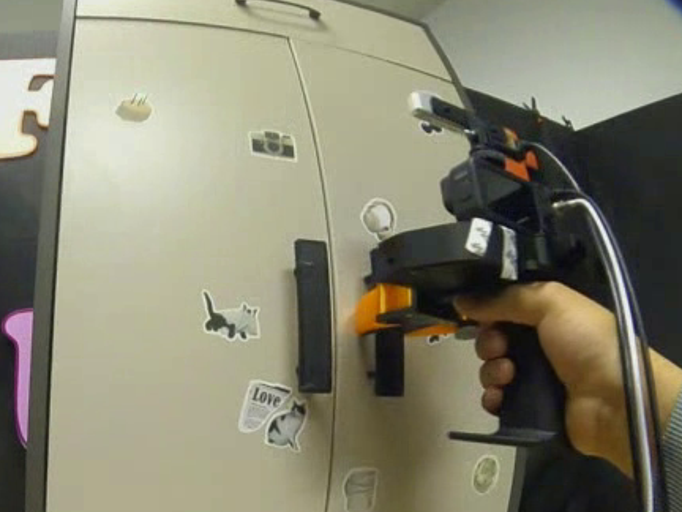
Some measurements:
Measured from the camera, pixel 52,27 is 37 inches away.
Out of pixel 281,46 and pixel 163,310, the one further from the camera is pixel 281,46.
Pixel 3,422 appears at a camera distance of 24 inches.
Pixel 180,326 has a depth from the camera of 15 inches.
Measured from the camera, pixel 3,429 is 24 inches away.
